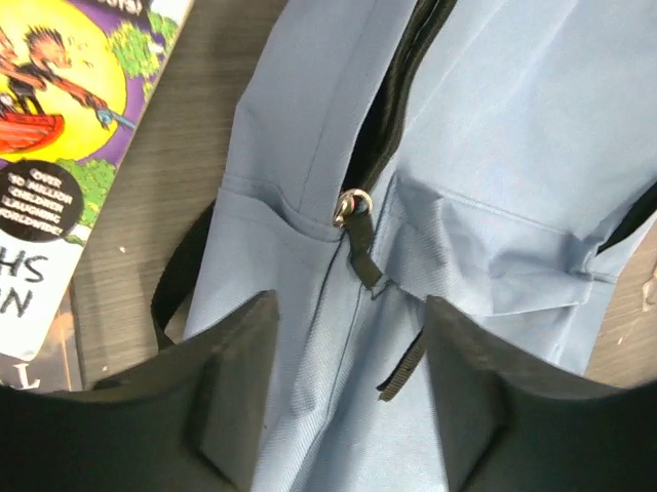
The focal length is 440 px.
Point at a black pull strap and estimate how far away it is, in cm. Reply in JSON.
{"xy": [177, 282], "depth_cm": 25.1}
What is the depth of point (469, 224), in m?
0.269
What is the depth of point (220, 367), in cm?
8.7
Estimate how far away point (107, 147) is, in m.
0.175
